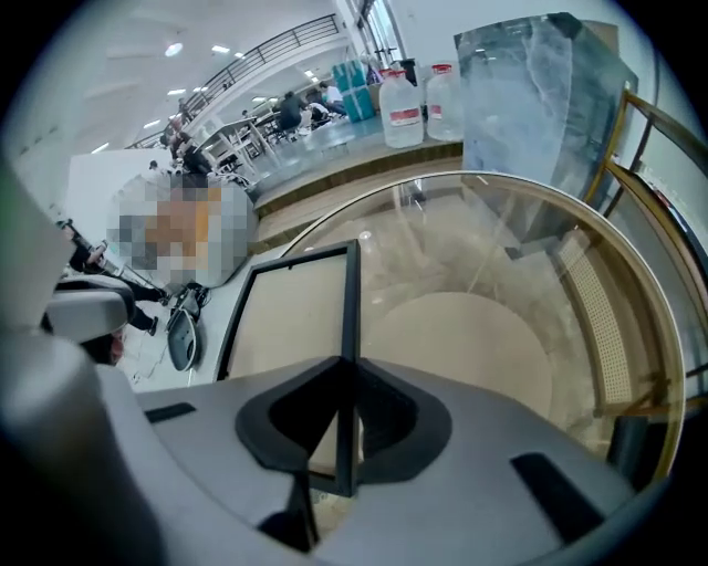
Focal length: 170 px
The estimated depth of the spot at pixel (x=229, y=310) from the camera is 89.6 cm.
The distance from the camera to the spot at pixel (x=461, y=206) is 24.8 cm.
The camera sees the spot at pixel (x=310, y=210) at a depth of 103.6 cm.
The distance between the camera and the spot at pixel (x=414, y=187) comes out to 24.5 cm.
From the spot at pixel (x=229, y=310) to the spot at pixel (x=461, y=206) it is 119.3 cm.
Relative to the camera, the spot at pixel (x=201, y=320) sits at a depth of 95.5 cm.
When the spot at pixel (x=455, y=142) and the spot at pixel (x=258, y=215) are compared by camera distance, the farther is the spot at pixel (x=258, y=215).
The spot at pixel (x=414, y=187) and the spot at pixel (x=455, y=142) sit about 120.4 cm from each other.
